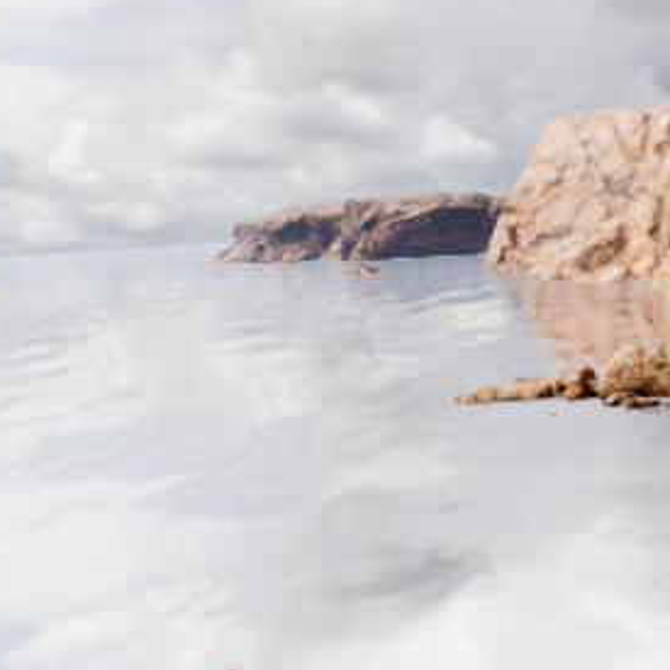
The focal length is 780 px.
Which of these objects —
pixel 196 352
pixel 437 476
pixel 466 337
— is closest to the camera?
pixel 437 476

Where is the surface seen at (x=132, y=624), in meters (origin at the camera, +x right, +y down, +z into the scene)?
(-5.04, 7.56, 22.98)

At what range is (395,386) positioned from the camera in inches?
1914

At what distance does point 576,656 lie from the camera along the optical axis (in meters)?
18.2

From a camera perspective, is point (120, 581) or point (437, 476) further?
point (437, 476)

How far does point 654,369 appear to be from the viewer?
3974cm

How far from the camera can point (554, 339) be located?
59.7 m

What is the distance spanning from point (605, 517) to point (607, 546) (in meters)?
2.24

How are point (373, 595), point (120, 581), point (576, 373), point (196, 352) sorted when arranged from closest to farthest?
point (373, 595) → point (120, 581) → point (576, 373) → point (196, 352)

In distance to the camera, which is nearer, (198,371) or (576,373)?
(576,373)

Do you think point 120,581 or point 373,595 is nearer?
point 373,595

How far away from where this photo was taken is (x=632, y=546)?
23.2 metres

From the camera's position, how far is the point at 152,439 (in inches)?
1661

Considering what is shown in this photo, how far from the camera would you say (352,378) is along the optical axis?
52267mm

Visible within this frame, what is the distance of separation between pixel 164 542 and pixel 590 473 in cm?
1555

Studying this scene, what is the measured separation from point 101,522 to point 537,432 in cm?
1845

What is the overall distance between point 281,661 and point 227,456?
18065mm

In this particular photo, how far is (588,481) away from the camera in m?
29.0

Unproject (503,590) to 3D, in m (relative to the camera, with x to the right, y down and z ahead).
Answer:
(4.79, 6.95, 21.69)

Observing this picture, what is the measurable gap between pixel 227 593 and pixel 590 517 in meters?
11.6

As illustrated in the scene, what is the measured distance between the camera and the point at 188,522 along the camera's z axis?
2994 cm

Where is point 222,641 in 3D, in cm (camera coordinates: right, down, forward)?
(-253, 760, 2137)

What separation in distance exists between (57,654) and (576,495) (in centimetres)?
1661
